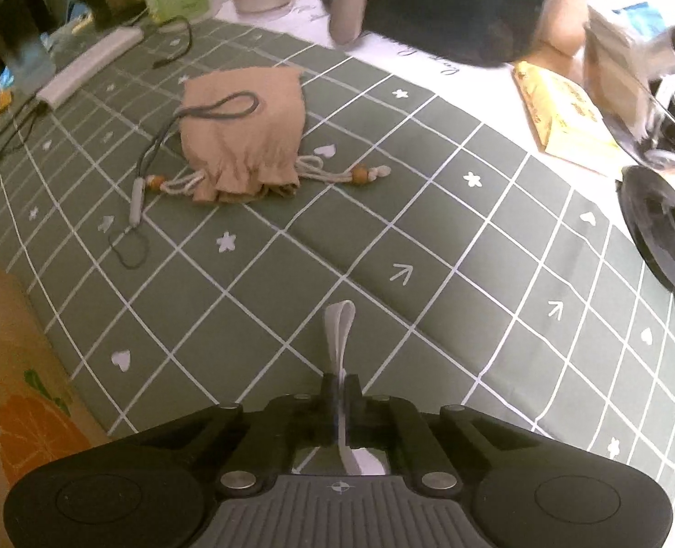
Measure the straight-line distance from pixel (447, 81) to pixel (108, 385).
a) 37.5 cm
b) 20.3 cm
Answer: a) 37.5 cm
Quick one: depth of pixel (108, 385)?
a) 24.5 cm
b) 35.3 cm
c) 17.0 cm
d) 11.8 cm
Answer: c) 17.0 cm
I'd like to know the distance between pixel (133, 194) and pixel (531, 180).
a) 9.2 cm
b) 5.1 cm
c) 16.8 cm
d) 30.6 cm
Answer: d) 30.6 cm
Estimate how far pixel (233, 148) lies from pixel (479, 326) in the physical scene.
a) 50.1 cm
b) 31.1 cm
c) 19.3 cm
Answer: c) 19.3 cm
Is pixel (274, 357) farther from the camera than pixel (133, 194)?
a) Yes
b) No
Answer: b) No
